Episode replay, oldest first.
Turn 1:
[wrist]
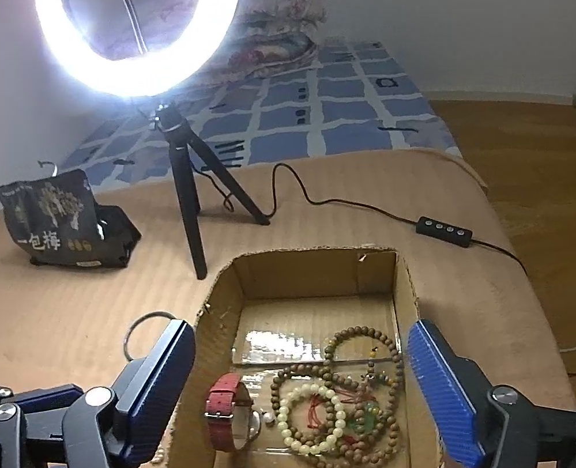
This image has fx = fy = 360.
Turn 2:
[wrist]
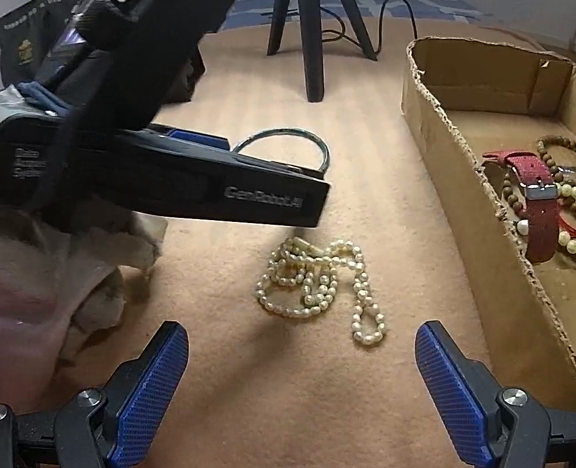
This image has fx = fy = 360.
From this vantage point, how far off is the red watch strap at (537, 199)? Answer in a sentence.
From where the picture was taken, the red watch strap at (537, 199) is about 0.120 m away.
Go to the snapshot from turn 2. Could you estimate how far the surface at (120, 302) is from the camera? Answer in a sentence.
The surface at (120, 302) is at a depth of 0.150 m.
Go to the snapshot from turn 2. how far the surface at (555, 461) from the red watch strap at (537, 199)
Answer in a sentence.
From the surface at (555, 461) to the red watch strap at (537, 199) it is 0.103 m.
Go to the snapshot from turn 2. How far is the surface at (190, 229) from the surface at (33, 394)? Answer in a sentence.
A string stretched from the surface at (190, 229) to the surface at (33, 394) would measure 0.128 m.
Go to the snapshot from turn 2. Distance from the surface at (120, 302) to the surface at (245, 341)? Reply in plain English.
Straight-line distance, the surface at (245, 341) to the surface at (120, 302): 0.061 m.
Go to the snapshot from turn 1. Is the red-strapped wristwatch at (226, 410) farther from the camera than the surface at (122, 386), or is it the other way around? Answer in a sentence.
Ranking the red-strapped wristwatch at (226, 410) and the surface at (122, 386) by depth, the farther comes out as the red-strapped wristwatch at (226, 410).
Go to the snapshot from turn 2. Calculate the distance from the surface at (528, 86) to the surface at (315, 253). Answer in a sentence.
As the crow flies, the surface at (528, 86) to the surface at (315, 253) is 0.238 m.
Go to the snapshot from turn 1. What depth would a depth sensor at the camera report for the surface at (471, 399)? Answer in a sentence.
The surface at (471, 399) lies at roughly 0.074 m from the camera.
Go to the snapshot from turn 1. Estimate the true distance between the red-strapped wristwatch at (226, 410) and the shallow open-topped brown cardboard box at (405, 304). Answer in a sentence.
Taking depth into account, the red-strapped wristwatch at (226, 410) and the shallow open-topped brown cardboard box at (405, 304) are 0.170 m apart.
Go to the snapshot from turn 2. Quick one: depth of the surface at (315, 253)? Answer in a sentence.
The depth at the surface at (315, 253) is 0.180 m.
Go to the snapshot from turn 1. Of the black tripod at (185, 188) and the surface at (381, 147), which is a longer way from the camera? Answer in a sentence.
Between the black tripod at (185, 188) and the surface at (381, 147), the greater distance from the camera belongs to the surface at (381, 147).
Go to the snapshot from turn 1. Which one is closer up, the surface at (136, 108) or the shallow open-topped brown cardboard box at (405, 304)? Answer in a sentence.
Looking at the surface at (136, 108) and the shallow open-topped brown cardboard box at (405, 304), the camera sits closer to the shallow open-topped brown cardboard box at (405, 304).
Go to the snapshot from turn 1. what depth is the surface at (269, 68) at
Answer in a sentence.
The surface at (269, 68) appears at a camera distance of 1.050 m.
